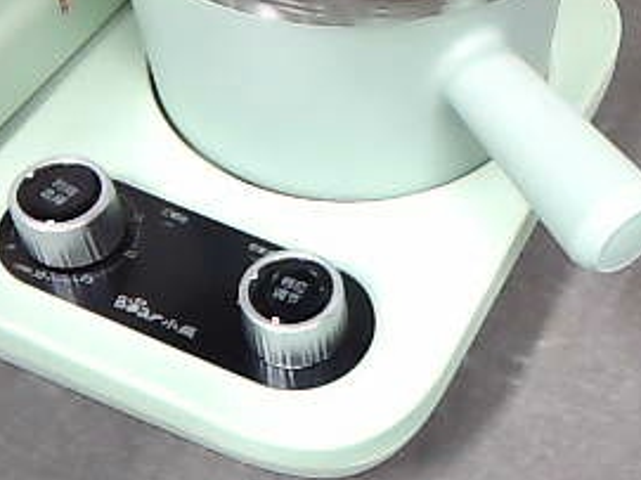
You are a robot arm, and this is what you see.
Kindly provide the distance between the spot at pixel (x=39, y=161) and the steamer at (x=348, y=93).
roughly 108mm
Kindly provide the distance between the spot at pixel (x=575, y=251) and the spot at pixel (x=332, y=117).
roughly 96mm
Kindly provide the distance between the spot at pixel (x=20, y=83) and the spot at pixel (x=486, y=24).
roughly 175mm
Kindly provide the distance between the spot at pixel (x=637, y=117) and the spot at pixel (x=244, y=313).
roughly 235mm
Give me the range from the camera to the spot at pixel (x=39, y=161).
roughly 370mm
Work out which of the spot at pixel (x=575, y=251) and the steamer at (x=348, y=93) is closer to the camera.
the spot at pixel (x=575, y=251)
